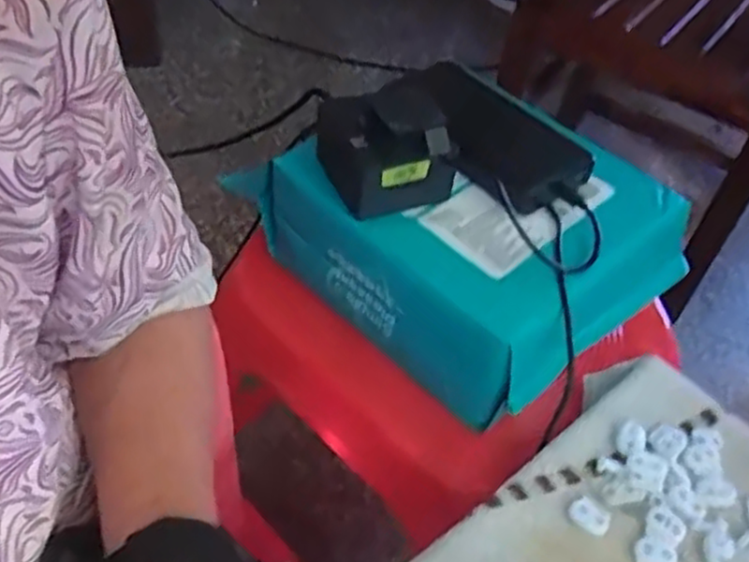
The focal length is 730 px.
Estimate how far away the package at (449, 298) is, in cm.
54.3
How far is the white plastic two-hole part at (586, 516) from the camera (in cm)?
41.0
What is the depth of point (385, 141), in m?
0.464
